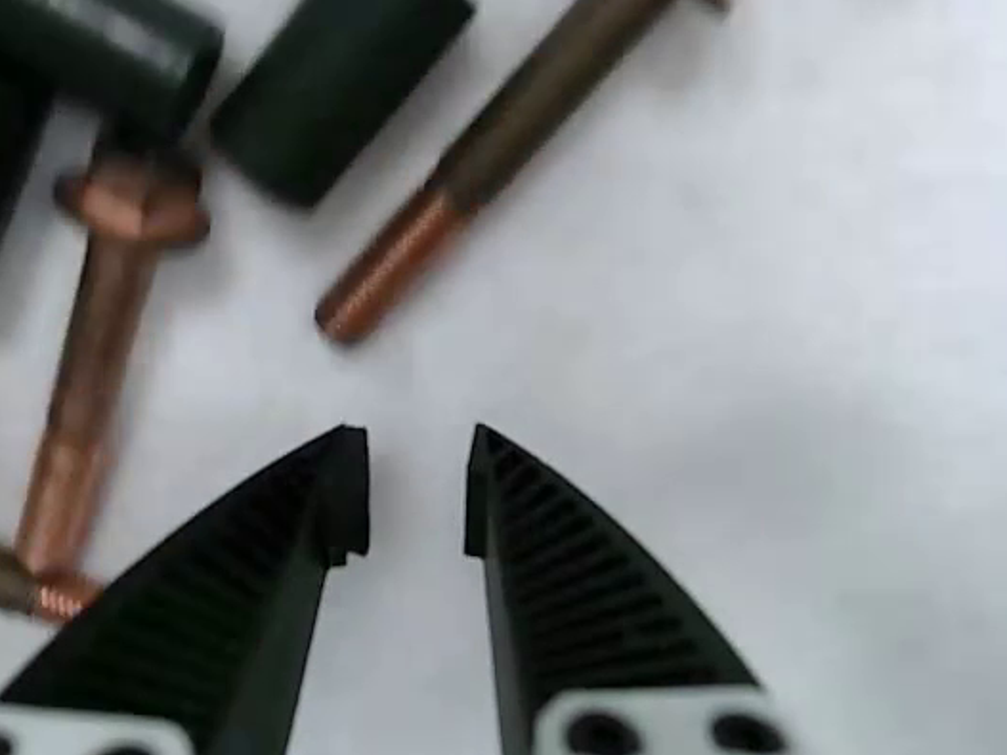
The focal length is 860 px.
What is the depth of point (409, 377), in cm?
14.4
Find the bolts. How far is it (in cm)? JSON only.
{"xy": [534, 125], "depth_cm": 12.3}
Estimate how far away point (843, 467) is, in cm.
15.0
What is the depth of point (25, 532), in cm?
14.6
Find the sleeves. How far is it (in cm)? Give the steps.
Position in the image: (344, 56)
Opposite edges: (285, 23), (398, 109)
Size in the image = √((398 - 285)² + (109 - 23)²) = 142 px
Actual size ≈ 1.8 cm
Distance = focal length × actual size / size in the image = 860 × 1.8 / 142 = 10.9 cm
